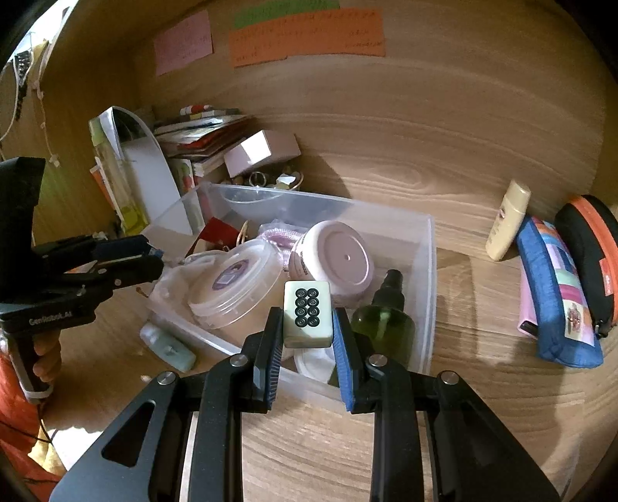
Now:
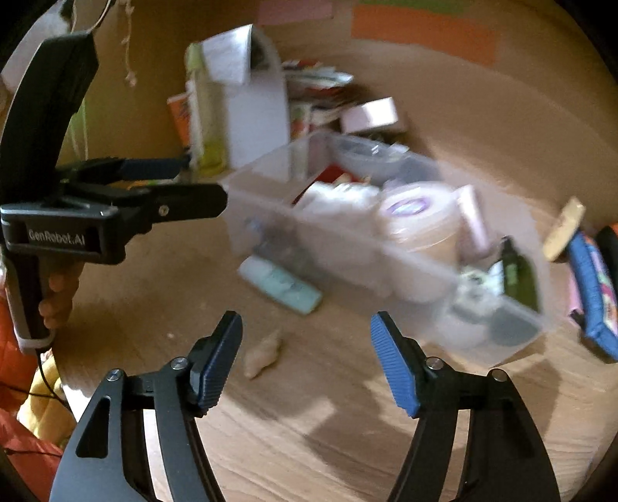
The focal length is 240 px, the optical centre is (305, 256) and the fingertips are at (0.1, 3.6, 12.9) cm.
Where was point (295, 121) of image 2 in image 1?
[183, 176]
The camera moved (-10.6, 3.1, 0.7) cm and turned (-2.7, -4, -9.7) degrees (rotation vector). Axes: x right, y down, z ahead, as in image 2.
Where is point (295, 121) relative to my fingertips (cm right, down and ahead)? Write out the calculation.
Same point in image 1: (183, 176)
Lens distortion: too large to triangulate
Depth by eye ≈ 26.6 cm
Right of the camera ≈ -1.3 cm
Down from the camera ≈ -17.0 cm
From the fingertips = (right, down, depth) - fingertips = (-1.3, -17.0, 26.6) - (0.1, 3.6, 12.9) = (-1.4, -20.6, 13.7) cm
If I closed now, would that point be between the fingertips? no
